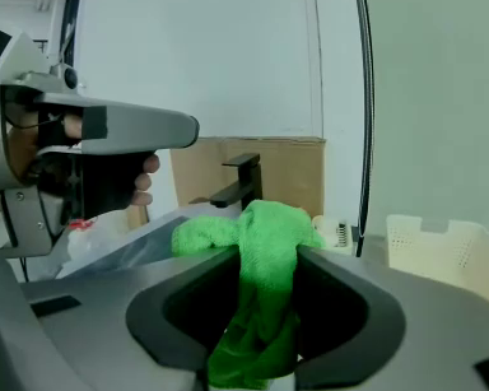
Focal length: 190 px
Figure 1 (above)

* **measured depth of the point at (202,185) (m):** 0.694
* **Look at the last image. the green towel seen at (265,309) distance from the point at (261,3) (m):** 0.648
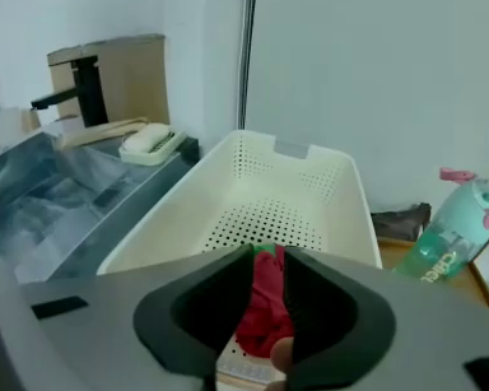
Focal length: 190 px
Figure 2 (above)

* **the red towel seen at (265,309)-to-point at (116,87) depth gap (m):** 0.151
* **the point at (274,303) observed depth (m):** 0.238
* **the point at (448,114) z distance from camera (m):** 0.344
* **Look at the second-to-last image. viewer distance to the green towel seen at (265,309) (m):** 0.107
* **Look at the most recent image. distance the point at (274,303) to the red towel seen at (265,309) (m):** 0.014
